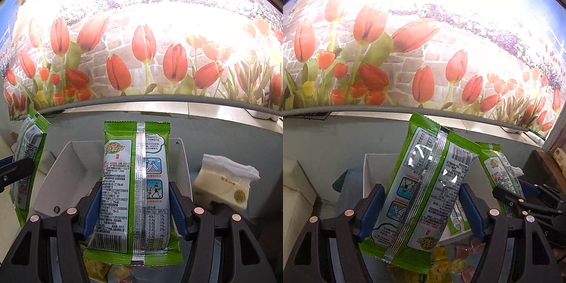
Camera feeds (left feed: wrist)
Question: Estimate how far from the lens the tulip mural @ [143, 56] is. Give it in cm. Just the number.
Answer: 27.4

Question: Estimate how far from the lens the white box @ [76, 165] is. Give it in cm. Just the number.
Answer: 34.8

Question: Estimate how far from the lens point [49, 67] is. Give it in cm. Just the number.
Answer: 31.1

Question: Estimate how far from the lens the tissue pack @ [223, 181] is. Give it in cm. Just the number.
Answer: 22.9

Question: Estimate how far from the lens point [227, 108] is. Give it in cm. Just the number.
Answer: 37.5

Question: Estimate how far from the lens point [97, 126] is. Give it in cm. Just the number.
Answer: 47.0

